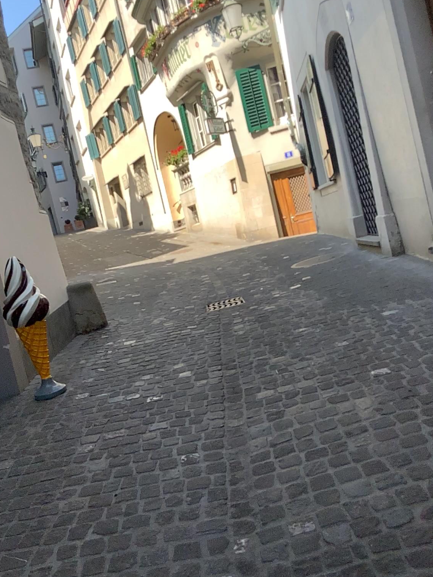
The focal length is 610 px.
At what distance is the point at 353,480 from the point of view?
2.25m

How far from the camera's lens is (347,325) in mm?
4103

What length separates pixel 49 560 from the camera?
219 centimetres

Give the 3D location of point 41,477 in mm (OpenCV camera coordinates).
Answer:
(-828, 890, 2872)

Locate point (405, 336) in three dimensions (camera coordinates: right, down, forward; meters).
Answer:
(1.09, 0.28, 3.56)

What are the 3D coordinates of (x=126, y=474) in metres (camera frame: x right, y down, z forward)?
(-0.40, 0.83, 2.72)

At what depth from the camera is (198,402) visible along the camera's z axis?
11.1ft

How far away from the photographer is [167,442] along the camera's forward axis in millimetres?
2956

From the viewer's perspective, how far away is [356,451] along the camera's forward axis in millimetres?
2441

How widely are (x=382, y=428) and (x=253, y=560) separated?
867 millimetres

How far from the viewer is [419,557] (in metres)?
1.78

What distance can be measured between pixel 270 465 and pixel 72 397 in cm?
186

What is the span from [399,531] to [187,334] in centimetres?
314

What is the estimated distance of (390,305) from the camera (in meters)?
4.30

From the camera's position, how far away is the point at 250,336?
4432 millimetres
